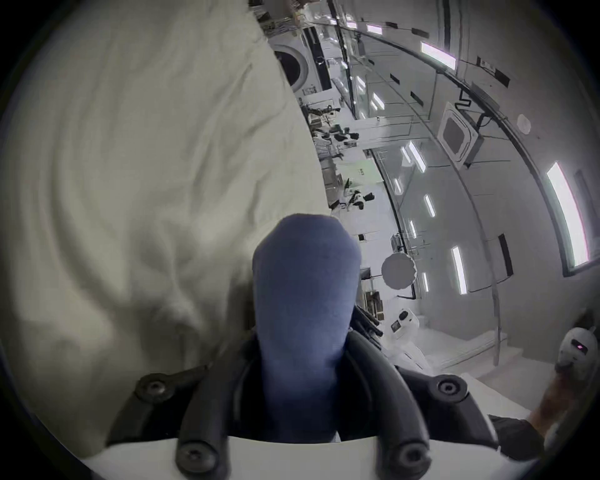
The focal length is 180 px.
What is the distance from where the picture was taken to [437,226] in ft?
18.107

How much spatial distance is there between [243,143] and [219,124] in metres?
0.047

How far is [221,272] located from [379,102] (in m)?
8.814

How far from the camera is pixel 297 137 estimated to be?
521 mm

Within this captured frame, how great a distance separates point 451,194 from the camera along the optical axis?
455.0 cm

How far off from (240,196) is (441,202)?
7357 mm

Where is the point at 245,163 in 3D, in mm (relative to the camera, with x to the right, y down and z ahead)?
(-64, -89, 188)

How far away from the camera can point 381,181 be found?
15.981ft

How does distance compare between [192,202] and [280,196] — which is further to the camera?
[280,196]

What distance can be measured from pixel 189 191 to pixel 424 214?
26.803ft

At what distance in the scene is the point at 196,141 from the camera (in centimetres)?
11.1

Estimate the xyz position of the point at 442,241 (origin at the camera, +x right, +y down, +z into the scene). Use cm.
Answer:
(535.0, 4.6, 531.7)

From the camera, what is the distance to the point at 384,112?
590.7 centimetres

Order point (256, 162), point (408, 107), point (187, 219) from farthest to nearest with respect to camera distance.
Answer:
point (408, 107) > point (256, 162) > point (187, 219)

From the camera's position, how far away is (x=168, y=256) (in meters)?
0.089

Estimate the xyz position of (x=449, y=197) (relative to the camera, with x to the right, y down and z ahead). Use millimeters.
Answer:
(5208, -1483, 4663)

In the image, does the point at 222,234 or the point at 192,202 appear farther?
the point at 222,234

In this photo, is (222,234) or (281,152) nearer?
(222,234)

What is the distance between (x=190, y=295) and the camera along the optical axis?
0.101 metres

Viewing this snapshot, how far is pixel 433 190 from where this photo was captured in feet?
17.812

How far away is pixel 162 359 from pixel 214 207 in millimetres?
119

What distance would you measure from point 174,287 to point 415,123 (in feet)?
27.177

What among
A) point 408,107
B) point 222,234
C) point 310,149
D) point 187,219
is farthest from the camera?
point 408,107
